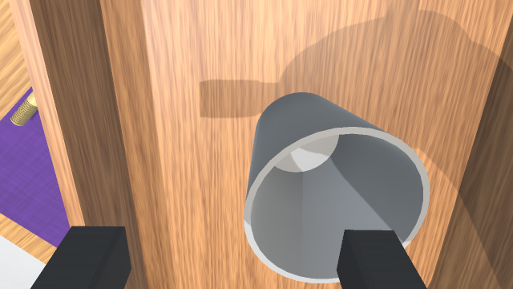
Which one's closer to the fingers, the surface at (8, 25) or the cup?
the cup
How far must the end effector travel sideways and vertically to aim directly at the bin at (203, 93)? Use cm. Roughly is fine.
left 2 centimetres, then up 1 centimetre
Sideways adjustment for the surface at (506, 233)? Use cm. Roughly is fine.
right 17 centimetres
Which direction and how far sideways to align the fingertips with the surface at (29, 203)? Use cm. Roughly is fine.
left 14 centimetres
